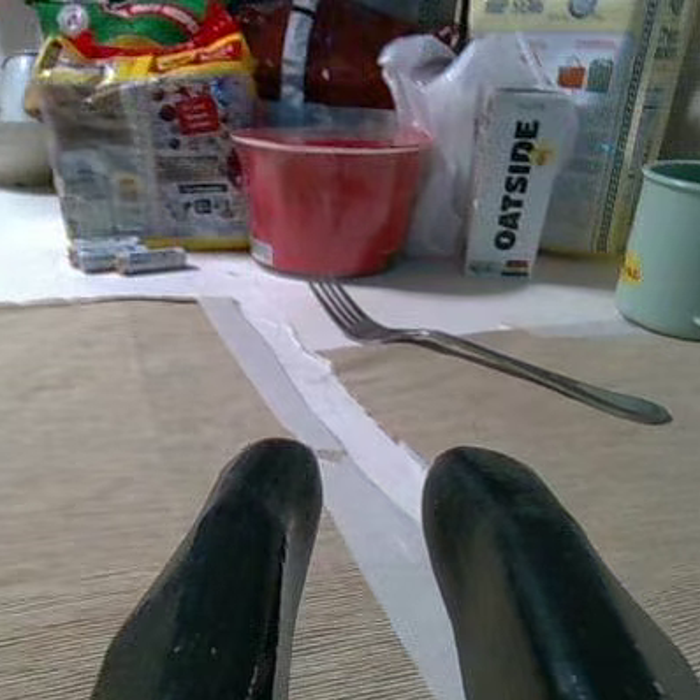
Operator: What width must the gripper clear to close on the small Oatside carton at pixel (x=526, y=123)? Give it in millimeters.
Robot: Approx. 51 millimeters
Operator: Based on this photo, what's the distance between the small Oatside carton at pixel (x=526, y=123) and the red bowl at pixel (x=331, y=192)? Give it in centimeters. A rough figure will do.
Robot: Approx. 12 centimeters
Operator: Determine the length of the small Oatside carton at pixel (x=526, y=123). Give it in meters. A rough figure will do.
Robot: Approx. 0.12 meters
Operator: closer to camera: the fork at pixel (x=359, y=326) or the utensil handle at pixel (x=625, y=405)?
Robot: The utensil handle
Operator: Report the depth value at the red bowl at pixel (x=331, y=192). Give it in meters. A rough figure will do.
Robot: Approx. 0.44 meters
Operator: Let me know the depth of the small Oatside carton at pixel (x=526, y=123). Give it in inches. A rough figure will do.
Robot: Approx. 17 inches
